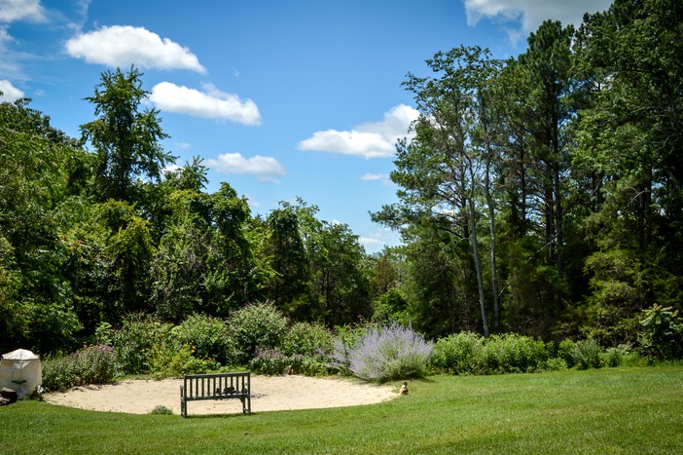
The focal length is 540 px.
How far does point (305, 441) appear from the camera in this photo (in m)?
6.74

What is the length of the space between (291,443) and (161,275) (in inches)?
588

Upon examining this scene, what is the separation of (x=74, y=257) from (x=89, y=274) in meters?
1.74

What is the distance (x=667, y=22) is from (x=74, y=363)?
19.2m

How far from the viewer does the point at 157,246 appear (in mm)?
22954

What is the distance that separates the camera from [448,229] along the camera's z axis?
2395 centimetres

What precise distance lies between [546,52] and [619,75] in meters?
4.75

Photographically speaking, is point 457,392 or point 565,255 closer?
point 457,392

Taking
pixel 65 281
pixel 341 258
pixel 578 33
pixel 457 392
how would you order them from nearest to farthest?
pixel 457 392 < pixel 65 281 < pixel 578 33 < pixel 341 258

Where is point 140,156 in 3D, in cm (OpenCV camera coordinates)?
(-958, -338, 2558)

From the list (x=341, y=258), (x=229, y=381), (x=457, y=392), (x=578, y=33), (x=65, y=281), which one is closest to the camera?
(x=457, y=392)

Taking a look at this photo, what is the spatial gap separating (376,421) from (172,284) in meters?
13.6

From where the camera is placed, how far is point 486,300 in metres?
23.3

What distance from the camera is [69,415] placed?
9.05m

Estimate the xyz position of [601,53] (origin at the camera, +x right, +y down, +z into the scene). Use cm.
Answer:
(826, -553, 1737)

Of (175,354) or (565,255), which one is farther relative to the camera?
(565,255)

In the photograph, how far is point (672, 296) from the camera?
56.9 feet

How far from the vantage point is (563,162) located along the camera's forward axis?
844 inches

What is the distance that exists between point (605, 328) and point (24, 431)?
16597 mm

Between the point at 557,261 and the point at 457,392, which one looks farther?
the point at 557,261

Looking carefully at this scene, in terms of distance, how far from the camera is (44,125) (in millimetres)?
36511

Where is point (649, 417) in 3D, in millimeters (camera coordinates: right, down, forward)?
(3797, 2342, 6740)

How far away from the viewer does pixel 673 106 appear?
16333mm
